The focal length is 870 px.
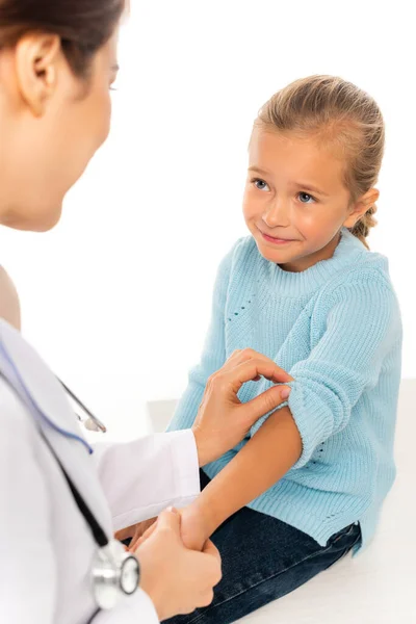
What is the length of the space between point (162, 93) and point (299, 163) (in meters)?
2.22

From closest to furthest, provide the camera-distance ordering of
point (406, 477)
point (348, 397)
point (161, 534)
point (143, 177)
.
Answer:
point (161, 534) → point (348, 397) → point (406, 477) → point (143, 177)

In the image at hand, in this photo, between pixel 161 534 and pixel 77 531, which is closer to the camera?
pixel 77 531

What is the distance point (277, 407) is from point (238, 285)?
288 millimetres

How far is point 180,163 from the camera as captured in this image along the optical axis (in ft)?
11.4

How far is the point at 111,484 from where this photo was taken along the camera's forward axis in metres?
1.22

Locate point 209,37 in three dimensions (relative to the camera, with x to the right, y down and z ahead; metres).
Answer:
(0.01, -1.10, 3.48)

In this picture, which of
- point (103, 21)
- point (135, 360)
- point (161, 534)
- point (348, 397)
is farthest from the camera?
point (135, 360)

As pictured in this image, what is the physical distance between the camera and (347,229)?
5.21ft

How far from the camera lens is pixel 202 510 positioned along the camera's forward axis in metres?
1.26

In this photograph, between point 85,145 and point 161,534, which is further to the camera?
point 161,534

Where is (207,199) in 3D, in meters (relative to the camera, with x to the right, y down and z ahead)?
(0.00, -0.45, 3.48)

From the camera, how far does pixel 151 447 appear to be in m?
1.27

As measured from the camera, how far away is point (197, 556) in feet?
3.49

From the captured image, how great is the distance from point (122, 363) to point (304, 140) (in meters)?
1.50

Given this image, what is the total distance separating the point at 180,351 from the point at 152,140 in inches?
39.9

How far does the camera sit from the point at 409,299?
3236 millimetres

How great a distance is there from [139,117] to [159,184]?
0.96 feet

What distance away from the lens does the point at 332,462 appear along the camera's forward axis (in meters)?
1.46

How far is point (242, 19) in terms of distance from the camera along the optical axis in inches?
137

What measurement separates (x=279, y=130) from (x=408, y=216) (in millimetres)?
2250

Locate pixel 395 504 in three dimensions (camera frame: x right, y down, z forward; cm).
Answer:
(35, 36, 163)

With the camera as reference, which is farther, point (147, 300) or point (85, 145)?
point (147, 300)
